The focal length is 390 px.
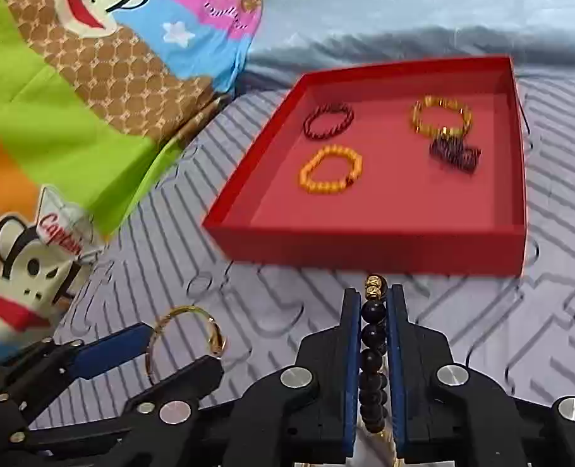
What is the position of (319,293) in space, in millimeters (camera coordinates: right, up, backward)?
(23, -44, -288)

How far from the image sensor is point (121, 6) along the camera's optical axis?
1.812ft

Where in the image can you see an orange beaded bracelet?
[332, 170]

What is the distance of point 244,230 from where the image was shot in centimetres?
29.2

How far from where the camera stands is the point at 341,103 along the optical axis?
1.466ft

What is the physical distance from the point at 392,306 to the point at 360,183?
249mm

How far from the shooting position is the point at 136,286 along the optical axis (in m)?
0.378

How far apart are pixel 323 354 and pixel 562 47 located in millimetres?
505

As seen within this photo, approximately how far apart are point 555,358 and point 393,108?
0.313 metres

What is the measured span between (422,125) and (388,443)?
0.956 feet

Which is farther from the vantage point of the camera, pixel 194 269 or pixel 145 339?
pixel 194 269

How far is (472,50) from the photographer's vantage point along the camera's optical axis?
1.434ft

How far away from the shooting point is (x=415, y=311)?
0.807 ft

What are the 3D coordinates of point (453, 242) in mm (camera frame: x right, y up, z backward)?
(98, -6, -219)

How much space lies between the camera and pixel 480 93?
0.364 meters

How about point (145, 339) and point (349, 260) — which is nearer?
point (145, 339)

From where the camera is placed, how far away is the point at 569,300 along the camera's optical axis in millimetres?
199

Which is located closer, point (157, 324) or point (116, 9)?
point (157, 324)
